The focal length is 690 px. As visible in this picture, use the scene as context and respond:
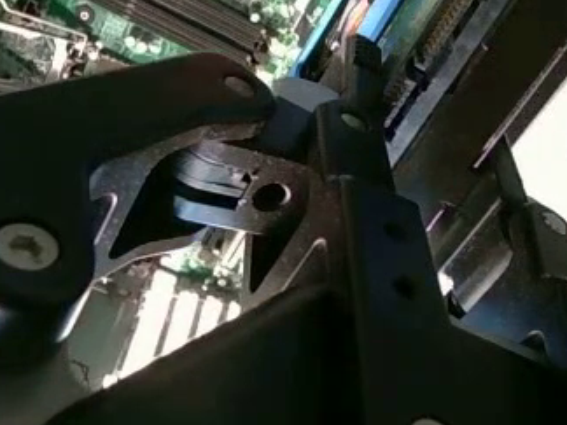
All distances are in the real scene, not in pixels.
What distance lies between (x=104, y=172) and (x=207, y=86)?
0.027 m

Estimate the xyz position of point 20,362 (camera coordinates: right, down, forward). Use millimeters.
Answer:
(-26, 15, 73)

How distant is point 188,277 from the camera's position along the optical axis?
54.1cm

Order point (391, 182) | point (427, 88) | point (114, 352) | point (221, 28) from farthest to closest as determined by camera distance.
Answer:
point (114, 352)
point (221, 28)
point (427, 88)
point (391, 182)

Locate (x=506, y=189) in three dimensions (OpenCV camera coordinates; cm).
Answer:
(4.4, -0.4, 13.3)

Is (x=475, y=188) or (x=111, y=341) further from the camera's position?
(x=111, y=341)

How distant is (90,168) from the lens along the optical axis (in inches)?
3.34

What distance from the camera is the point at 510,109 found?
13.2 cm

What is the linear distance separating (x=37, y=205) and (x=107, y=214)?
0.018 meters

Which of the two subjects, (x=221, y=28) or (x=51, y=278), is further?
(x=221, y=28)

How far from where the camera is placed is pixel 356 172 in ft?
0.348

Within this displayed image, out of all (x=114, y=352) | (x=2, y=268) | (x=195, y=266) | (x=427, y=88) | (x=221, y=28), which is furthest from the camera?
(x=195, y=266)

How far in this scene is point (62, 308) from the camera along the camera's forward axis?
0.071m

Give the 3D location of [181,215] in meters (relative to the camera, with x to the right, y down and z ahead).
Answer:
(-0.016, 0.000, 0.113)

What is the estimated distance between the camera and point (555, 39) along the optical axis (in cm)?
12.5

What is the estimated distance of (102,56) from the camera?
17.19 inches

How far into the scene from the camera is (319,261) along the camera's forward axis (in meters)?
0.096

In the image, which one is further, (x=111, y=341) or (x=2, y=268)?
(x=111, y=341)

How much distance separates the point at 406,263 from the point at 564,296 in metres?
0.028

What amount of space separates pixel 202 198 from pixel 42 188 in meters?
0.036

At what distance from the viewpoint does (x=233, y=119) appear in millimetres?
108
